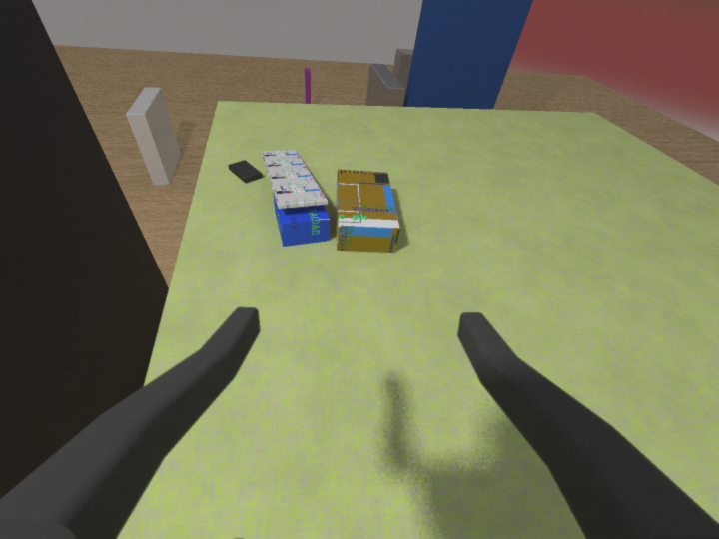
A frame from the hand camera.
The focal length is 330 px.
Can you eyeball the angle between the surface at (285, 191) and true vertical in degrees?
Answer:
78
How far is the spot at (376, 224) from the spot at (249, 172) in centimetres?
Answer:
24.5
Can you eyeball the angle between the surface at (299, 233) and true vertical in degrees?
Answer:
0
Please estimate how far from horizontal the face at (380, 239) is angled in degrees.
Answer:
90
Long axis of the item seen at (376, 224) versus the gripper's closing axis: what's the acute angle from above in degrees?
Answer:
86
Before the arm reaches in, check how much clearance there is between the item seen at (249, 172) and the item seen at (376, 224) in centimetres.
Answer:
12.1
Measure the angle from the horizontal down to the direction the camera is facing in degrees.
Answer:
45
